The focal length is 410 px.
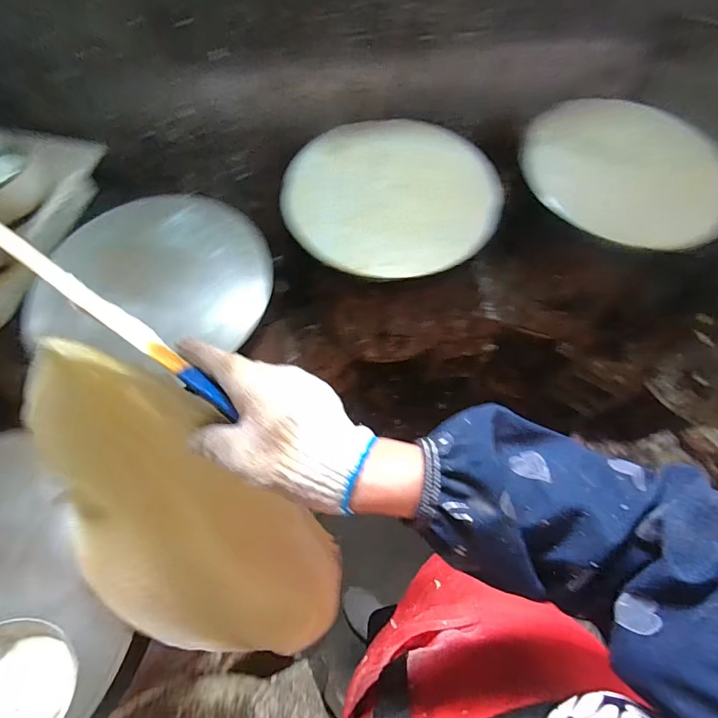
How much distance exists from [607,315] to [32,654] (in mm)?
1237

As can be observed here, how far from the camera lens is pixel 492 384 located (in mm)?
1612

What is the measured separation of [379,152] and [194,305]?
48.7cm

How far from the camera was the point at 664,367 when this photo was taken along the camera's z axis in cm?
100.9

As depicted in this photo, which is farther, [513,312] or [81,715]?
[513,312]

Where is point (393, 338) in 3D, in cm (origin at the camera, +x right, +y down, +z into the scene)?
(8.2, -4.9, 96.9)

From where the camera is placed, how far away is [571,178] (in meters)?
0.844

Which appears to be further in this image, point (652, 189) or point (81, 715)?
point (652, 189)

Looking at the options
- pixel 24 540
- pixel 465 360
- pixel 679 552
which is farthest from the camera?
pixel 465 360

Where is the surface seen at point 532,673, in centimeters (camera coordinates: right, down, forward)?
(14.6, 26.6, 34.6)

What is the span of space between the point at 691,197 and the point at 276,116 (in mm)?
894

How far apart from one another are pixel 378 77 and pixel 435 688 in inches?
42.52

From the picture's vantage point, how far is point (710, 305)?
2.911ft

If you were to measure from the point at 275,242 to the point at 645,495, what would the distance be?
44.01 inches

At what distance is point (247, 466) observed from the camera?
265 millimetres

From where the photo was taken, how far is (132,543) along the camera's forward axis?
49.5cm

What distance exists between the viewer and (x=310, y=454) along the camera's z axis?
25.3 centimetres

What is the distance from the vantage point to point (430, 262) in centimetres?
74.8

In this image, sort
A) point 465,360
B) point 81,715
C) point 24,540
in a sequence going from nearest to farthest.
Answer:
point 81,715 → point 24,540 → point 465,360

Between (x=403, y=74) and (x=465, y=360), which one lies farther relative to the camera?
(x=465, y=360)

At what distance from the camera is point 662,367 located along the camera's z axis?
101.2 cm

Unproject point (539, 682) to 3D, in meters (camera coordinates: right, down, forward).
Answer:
(0.146, 0.262, 0.332)

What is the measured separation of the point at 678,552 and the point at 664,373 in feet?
3.234
